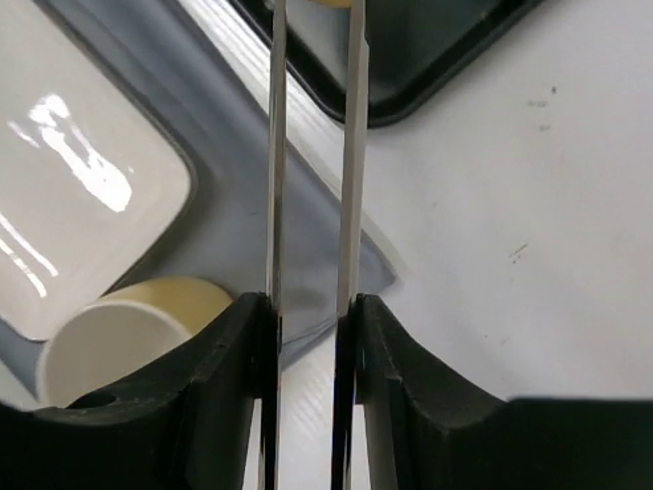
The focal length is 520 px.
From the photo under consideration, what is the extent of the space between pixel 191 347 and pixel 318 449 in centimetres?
26.4

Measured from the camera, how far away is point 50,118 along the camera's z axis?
30.5cm

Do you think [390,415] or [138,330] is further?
[138,330]

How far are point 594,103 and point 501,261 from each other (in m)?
0.104

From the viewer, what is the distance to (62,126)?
305 mm

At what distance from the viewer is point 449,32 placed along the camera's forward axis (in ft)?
0.960

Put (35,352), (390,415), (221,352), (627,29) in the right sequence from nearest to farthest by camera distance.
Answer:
1. (390,415)
2. (221,352)
3. (627,29)
4. (35,352)

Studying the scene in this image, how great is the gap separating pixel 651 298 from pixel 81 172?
347 millimetres

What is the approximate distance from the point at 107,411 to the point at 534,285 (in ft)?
0.942

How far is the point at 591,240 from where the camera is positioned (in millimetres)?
304

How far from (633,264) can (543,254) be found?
53 mm

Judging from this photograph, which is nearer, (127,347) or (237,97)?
(127,347)

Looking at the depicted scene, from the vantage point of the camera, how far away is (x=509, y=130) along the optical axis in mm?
299

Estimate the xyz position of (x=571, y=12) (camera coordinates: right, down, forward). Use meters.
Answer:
(0.137, -0.130, 0.286)

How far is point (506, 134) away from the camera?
0.982ft

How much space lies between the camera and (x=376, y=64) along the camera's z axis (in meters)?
0.299

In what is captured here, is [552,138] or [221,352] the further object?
[552,138]

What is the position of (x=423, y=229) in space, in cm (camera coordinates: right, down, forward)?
(5.8, -0.9, 31.2)

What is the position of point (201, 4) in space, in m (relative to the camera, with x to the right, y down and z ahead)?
(-0.073, -0.141, 0.303)

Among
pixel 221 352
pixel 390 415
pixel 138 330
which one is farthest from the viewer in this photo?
pixel 138 330

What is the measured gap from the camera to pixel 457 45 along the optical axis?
0.951 feet

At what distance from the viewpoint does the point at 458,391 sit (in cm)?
8.0

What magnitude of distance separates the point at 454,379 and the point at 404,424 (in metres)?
0.027
